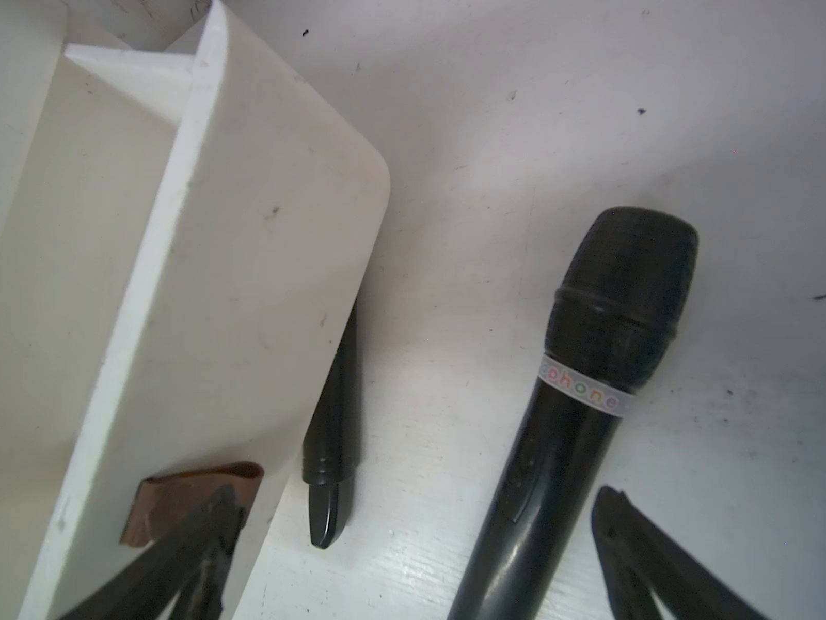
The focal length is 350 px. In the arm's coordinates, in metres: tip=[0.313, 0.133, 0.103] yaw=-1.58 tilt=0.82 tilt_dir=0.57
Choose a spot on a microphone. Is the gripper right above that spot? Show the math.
Microphone: at (555, 471)
Where the gripper would land: (509, 450)
Error right in the picture ≈ 0.028 m
Error up in the picture ≈ 0.000 m
Picture right, in the arm's axes = (cos(yaw), sin(yaw)) = (cos(-1.58), sin(-1.58)) = (-0.009, -1.000)
Picture up, in the arm's axes = (-sin(yaw), cos(yaw)) = (1.000, -0.009)
Move = error right × picture right + error up × picture up = 0.028 × (-0.009, -1.000) + 0.000 × (1.000, -0.009) = (0.000, -0.028) m
New position = tip + move = (0.313, 0.133) + (0.000, -0.028) = (0.313, 0.105) m
Distance to move = √(0.000² + (-0.028)²) = 0.028 m
Lined up (within 0.02 m)? 0.028 ≥ 0.02, so no
